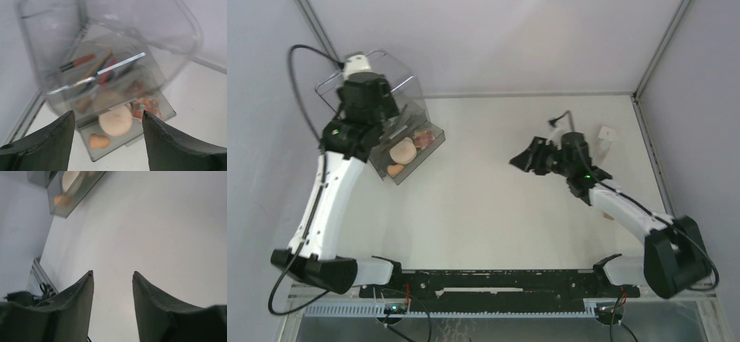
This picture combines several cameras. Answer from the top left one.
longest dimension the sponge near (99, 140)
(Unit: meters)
0.052m.
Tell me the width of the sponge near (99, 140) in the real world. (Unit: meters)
0.033m.
